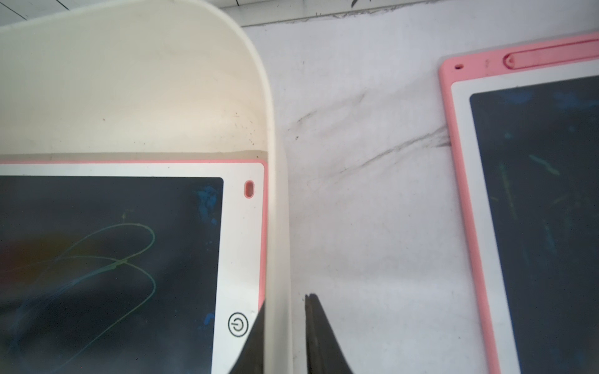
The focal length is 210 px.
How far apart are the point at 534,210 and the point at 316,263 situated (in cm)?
11.8

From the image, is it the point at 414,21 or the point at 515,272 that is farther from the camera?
the point at 414,21

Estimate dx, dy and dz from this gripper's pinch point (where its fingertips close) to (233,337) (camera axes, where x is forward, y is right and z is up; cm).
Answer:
(2.1, -3.3, -2.8)

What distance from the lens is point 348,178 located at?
0.130m

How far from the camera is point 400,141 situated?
12.7 centimetres

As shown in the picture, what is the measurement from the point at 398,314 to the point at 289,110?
0.132 metres

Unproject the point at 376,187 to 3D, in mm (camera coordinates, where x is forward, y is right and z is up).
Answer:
(127, 52, 0)

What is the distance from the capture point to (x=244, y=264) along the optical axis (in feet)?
0.394

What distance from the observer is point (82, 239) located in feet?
0.449

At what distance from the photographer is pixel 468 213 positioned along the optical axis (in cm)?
11.6

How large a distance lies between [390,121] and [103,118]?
0.188 metres

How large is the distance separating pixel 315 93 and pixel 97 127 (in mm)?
150

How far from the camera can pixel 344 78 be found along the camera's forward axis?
0.137 metres

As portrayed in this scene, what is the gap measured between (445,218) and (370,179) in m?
0.045

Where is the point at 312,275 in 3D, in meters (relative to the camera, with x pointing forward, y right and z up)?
(0.126, 0.013, -0.050)

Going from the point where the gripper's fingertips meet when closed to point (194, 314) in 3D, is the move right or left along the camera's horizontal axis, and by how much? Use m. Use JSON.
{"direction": "left", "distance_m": 0.056}

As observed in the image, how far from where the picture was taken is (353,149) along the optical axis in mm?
131

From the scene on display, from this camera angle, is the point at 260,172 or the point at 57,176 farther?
the point at 57,176

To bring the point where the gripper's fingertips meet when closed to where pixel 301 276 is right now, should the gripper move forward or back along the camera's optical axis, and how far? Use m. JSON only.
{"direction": "forward", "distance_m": 0.032}

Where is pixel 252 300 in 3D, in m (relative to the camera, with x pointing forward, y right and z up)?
(0.117, -0.021, -0.059)

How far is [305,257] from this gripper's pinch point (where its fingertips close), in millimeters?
35

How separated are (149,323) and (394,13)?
237 millimetres

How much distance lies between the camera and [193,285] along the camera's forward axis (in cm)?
12.2

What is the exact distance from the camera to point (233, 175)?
0.125m

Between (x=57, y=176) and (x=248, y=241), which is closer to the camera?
(x=248, y=241)
